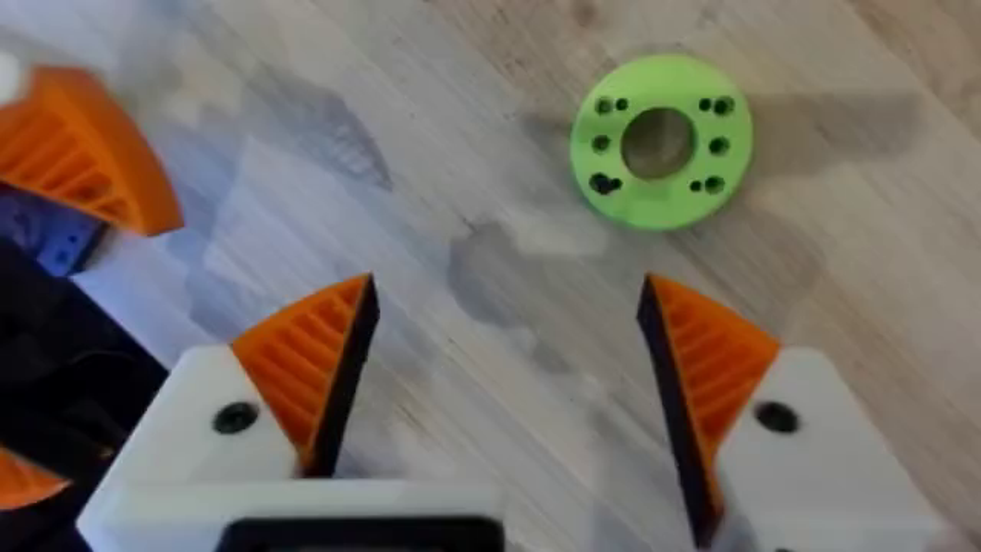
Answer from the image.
From the image, the width of the green disc is estimated at 3.5 inches.
In camera coordinates, the green disc has a depth of 11.4 inches.
